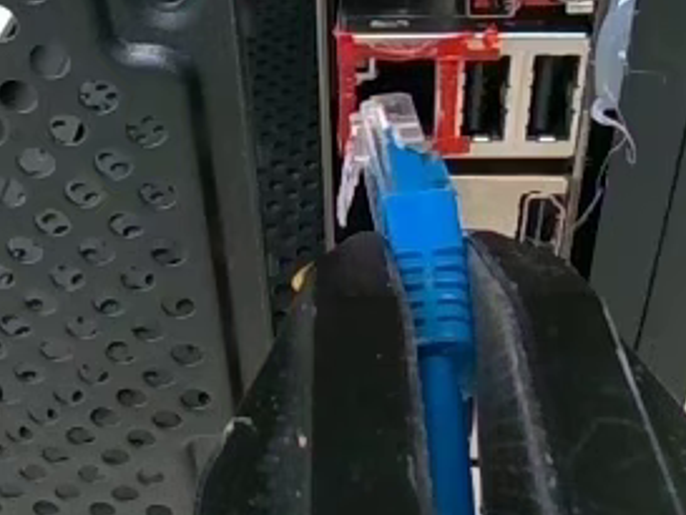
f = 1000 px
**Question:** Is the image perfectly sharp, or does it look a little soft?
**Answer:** It looks a little soft, with fine details slightly blurred.

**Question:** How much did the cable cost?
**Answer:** I can't tell the cable's price from a photo.

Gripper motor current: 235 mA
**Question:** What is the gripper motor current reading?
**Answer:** 235 mA

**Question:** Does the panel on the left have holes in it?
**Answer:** Yes, the dark panel on the left has many holes.

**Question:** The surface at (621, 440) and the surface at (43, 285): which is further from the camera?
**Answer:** the surface at (43, 285)

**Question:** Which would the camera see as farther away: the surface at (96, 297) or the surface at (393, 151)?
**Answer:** the surface at (96, 297)

